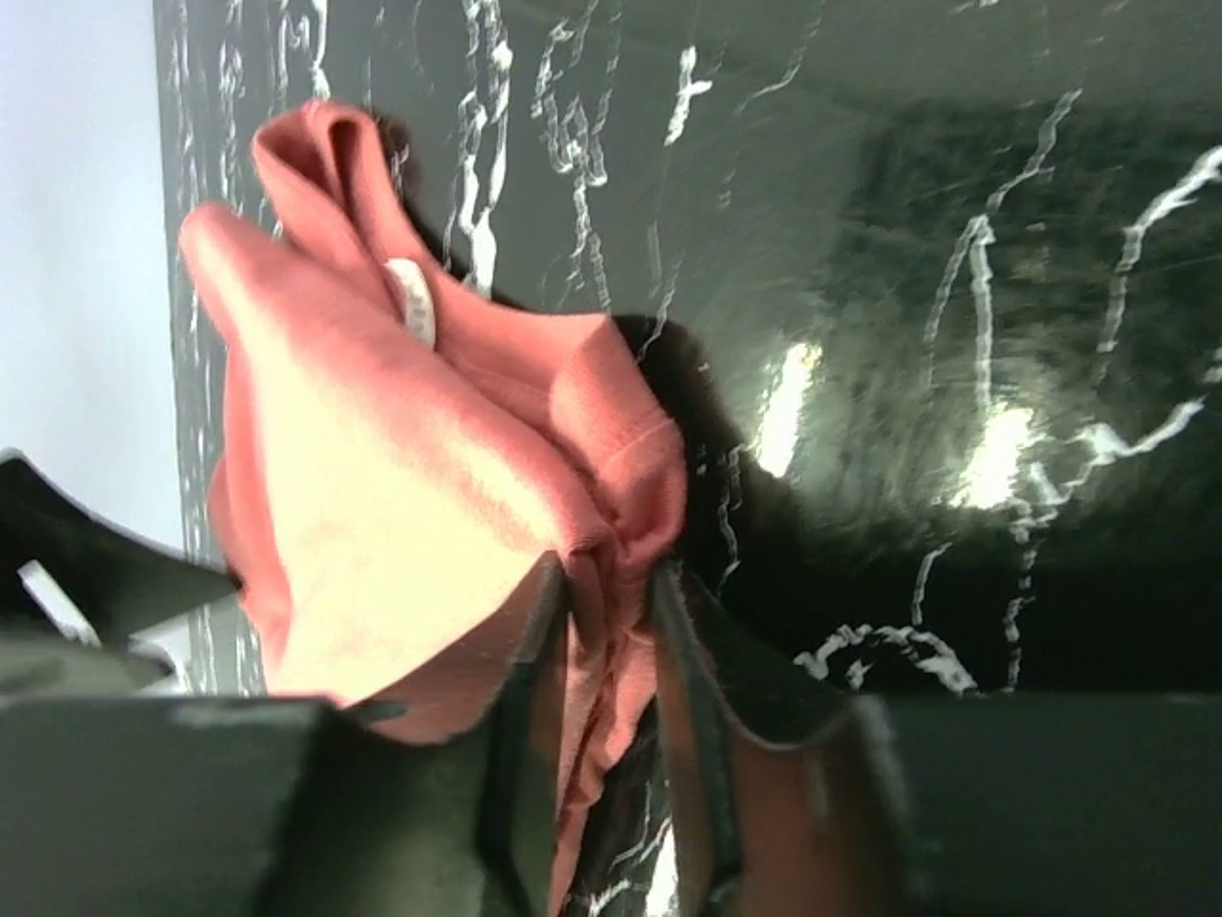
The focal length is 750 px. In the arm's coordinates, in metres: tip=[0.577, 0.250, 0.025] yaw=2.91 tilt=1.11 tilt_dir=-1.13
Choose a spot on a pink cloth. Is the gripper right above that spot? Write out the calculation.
Pink cloth: at (401, 476)
Going straight down, the gripper lands at: (609, 564)
Offset right in the image ≈ -0.060 m
Offset up in the image ≈ 0.015 m
Image right, in the arm's axes = (cos(yaw), sin(yaw)) = (cos(2.91), sin(2.91)) = (-0.973, 0.230)
Image up, in the arm's axes = (-sin(yaw), cos(yaw)) = (-0.230, -0.973)
Move = offset right * image right + offset up * image up = -0.060 * (-0.973, 0.230) + 0.015 * (-0.230, -0.973) = (0.055, -0.028) m
Target = tip + move = (0.577, 0.250) + (0.055, -0.028) = (0.632, 0.222) m
Length of the move = sqrt(0.055^2 + (-0.028)^2) = 0.062 m
Lined up (within 0.02 m)? 0.062 >= 0.02, so no
